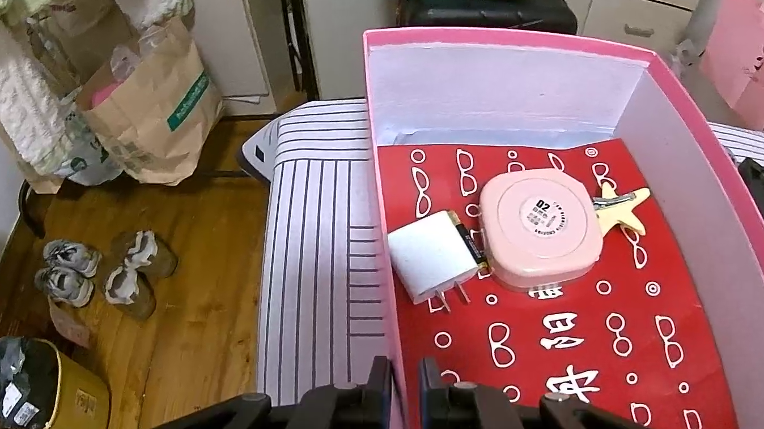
The horizontal direction the yellow bin seen at (50, 394) must move in the image to reach the pink box seen at (509, 37) is right.
the depth move for the battery to reach the paper bag seen at (151, 110), relative to the camera, is farther
With the camera unmoved, the horizontal direction the pink rounded case seen at (542, 230) must move in to be centred is left.
compared to the white charger, the yellow bin seen at (50, 394) is more to the left in this shot.
In the frame, the paper bag seen at (151, 110) relative to the yellow star hair clip is on the left.
Relative to the paper bag seen at (151, 110), the yellow star hair clip in camera depth is closer.
The battery is placed, relative to the yellow star hair clip, to the left in this shot.
Along the camera's depth axis, the pink rounded case seen at (542, 230) relative to the paper bag seen at (151, 110) is closer.
